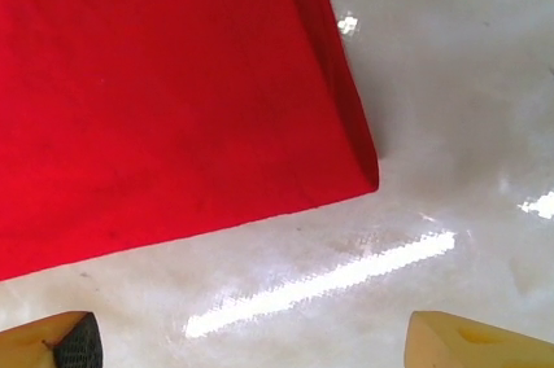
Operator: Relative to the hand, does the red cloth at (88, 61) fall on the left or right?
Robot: My answer: left.
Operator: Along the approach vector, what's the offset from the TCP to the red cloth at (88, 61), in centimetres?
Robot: It's 6.0 cm.
